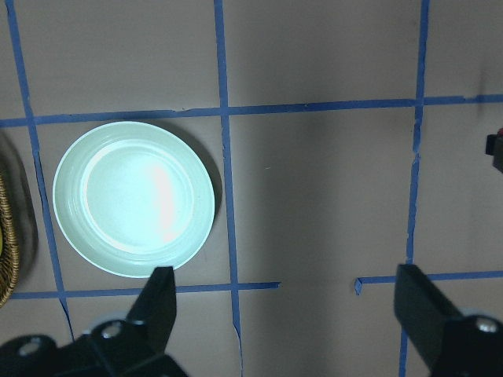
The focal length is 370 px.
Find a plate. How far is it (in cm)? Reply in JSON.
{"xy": [134, 195], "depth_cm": 47.1}
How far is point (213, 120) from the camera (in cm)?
45.5
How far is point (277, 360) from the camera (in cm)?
53.8
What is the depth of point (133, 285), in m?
0.506
